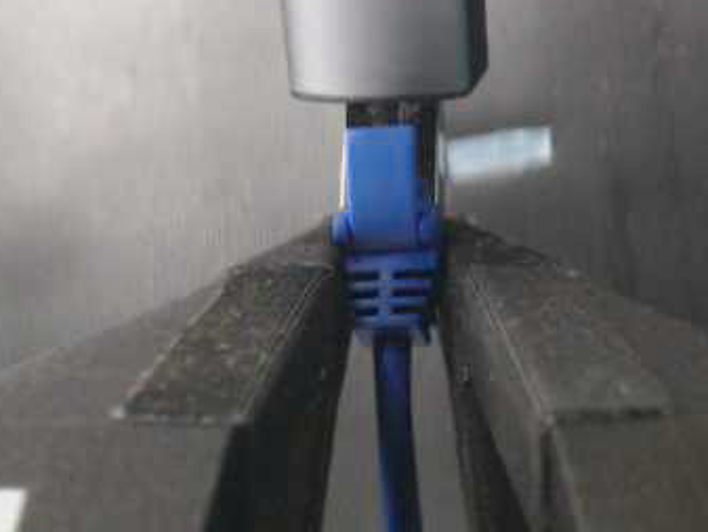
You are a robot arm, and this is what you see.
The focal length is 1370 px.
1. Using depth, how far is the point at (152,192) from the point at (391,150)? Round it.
Around 2 inches
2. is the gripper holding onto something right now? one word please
yes
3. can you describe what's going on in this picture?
two dark gripper jaws are pinching the blue boot of a cable, with the cord trailing down toward the bottom of the view. the plug end is up against a grey, rounded-edge part at the top, and a small pale piece sticks out to the right. the background is a plain, blurry grey surface.
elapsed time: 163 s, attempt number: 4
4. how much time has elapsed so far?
163 seconds have elapsed so far.
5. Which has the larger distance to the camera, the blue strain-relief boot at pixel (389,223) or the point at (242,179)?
The point at (242,179)
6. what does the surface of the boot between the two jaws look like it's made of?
it looks like it's made of molded plastic or rubber.
